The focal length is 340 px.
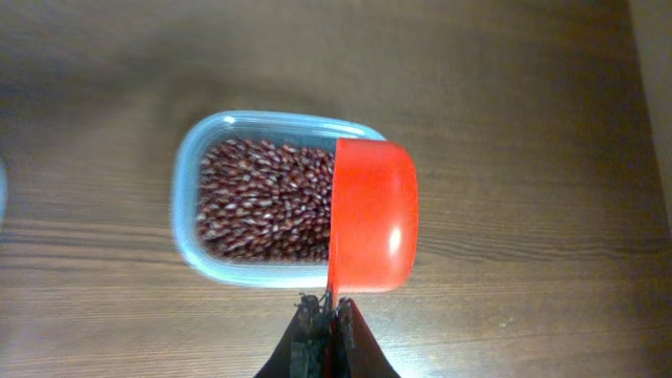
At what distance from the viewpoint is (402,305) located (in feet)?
1.059

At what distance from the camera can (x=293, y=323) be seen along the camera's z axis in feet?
0.246

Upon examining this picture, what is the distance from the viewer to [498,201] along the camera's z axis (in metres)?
0.375

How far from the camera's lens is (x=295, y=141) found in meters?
0.267

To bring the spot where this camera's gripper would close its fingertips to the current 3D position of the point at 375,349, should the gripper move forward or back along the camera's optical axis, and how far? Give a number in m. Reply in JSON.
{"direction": "back", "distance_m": 0.030}

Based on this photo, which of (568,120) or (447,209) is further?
(568,120)

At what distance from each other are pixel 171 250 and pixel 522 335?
1.160 ft

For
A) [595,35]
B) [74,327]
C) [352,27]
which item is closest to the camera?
[74,327]

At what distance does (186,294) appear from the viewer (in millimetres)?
274

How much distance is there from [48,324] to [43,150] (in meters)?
0.132

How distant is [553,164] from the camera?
0.409 m

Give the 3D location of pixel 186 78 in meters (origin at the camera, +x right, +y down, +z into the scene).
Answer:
(-0.132, -0.099, 0.305)

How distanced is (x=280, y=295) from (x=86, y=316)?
0.145 m

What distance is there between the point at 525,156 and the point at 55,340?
1.566ft

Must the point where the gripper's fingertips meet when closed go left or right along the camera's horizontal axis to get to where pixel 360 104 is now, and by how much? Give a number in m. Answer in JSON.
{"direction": "right", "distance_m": 0.028}

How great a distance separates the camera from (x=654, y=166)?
459 millimetres

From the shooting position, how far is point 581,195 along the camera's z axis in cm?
41.2

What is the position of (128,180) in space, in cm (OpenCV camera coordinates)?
(-16.7, -0.7, 27.7)

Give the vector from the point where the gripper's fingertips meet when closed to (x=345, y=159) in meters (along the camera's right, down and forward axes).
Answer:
(0.004, -0.044, 0.016)

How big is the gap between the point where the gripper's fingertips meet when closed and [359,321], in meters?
0.020

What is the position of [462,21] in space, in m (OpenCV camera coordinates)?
(0.157, -0.202, 0.409)

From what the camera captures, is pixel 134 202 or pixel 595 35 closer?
pixel 134 202

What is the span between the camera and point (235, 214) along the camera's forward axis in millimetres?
244

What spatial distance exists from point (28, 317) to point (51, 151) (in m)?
0.124

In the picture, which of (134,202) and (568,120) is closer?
(134,202)

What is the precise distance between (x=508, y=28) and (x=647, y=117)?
0.803 ft

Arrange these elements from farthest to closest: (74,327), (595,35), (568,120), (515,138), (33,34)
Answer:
1. (595,35)
2. (568,120)
3. (515,138)
4. (33,34)
5. (74,327)
